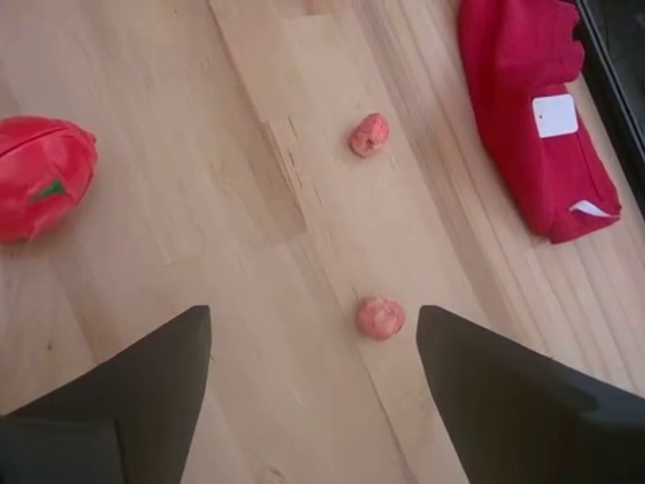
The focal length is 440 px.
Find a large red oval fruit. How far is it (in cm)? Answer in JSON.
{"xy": [10, 180], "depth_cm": 16.5}
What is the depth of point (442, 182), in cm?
33.4
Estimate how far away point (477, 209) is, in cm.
34.6
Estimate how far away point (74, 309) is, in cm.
20.8
